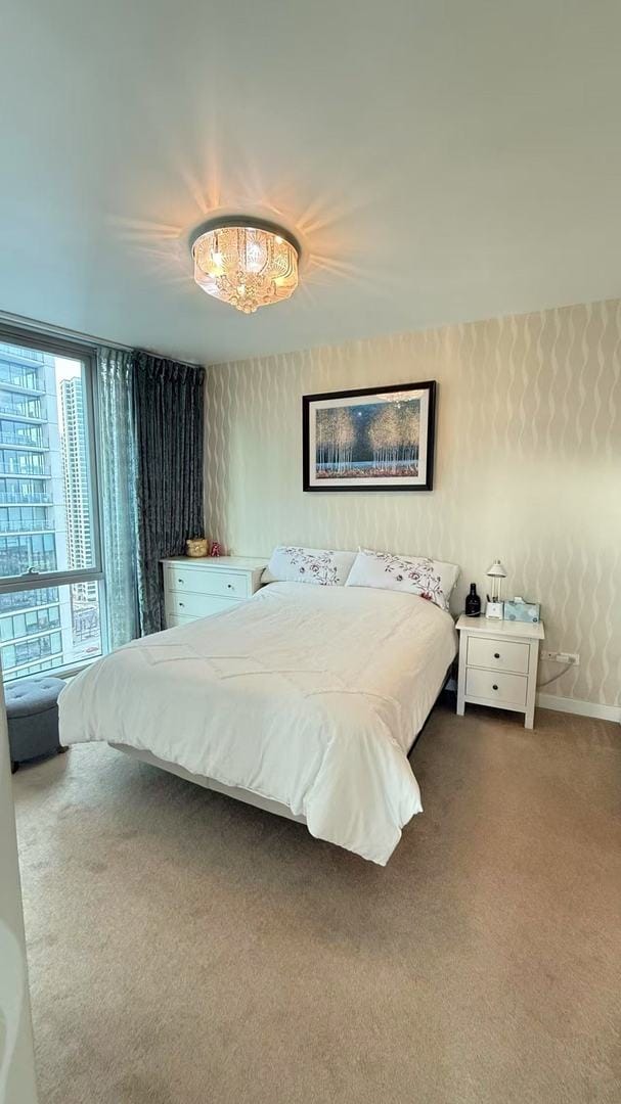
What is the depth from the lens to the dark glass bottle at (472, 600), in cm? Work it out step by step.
Edge pixels: (473, 582), (472, 617)
Physical size parallel to the image plane ≈ 22.9 cm
Apparent size = √((473 − 472)² + (617 − 582)²) = 35 px
Focal length ≈ 460 px
Distance = focal length × physical size ÷ apparent size = 460 × 22.9 ÷ 35 = 301.0 cm
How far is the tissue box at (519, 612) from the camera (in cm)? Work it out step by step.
Edge pixels: (503, 608), (540, 613)
Physical size parallel to the image plane ≈ 23.2 cm
Apparent size = √((540 − 503)² + (613 − 608)²) = 37 px
Distance = focal length × physical size ÷ apparent size = 460 × 23.2 ÷ 37 = 288.4 cm
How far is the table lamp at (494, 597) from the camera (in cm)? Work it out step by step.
Edge pixels: (497, 560), (493, 619)
Physical size parallel to the image plane ≈ 37.9 cm
Apparent size = √((497 − 493)² + (619 − 560)²) = 59 px
Distance = focal length × physical size ÷ apparent size = 460 × 37.9 ÷ 59 = 295.5 cm
